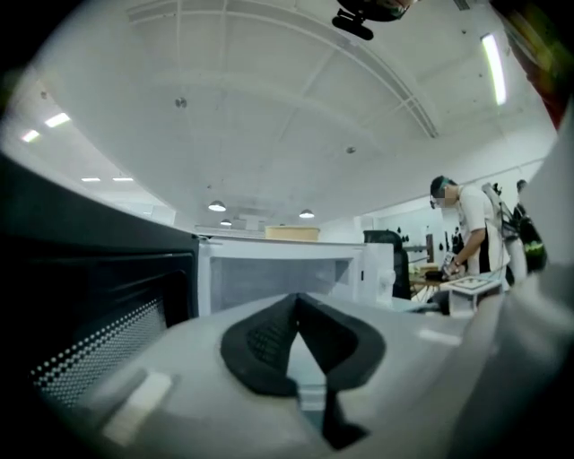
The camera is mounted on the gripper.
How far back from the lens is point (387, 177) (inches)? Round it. ~115 in
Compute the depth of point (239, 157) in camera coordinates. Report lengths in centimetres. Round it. ~315 cm
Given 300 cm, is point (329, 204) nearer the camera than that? nope
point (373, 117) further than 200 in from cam nope
